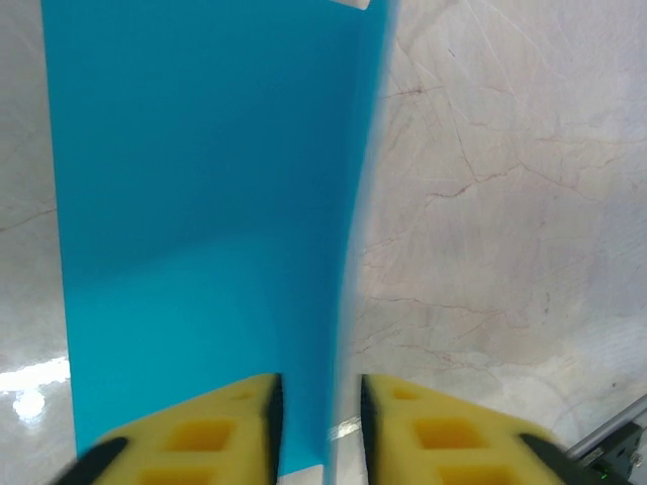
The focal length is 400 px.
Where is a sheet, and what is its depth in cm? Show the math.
Position in the image: (202, 222)
Edges: (59, 236), (348, 236)
Apparent size = 348 − 59 = 289 px
Actual size ≈ 9.9 cm
Depth = focal length × actual size / apparent size = 400 × 9.9 / 289 = 13.7 cm
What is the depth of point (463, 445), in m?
0.070
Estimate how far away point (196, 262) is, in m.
0.132
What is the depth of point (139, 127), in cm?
11.3
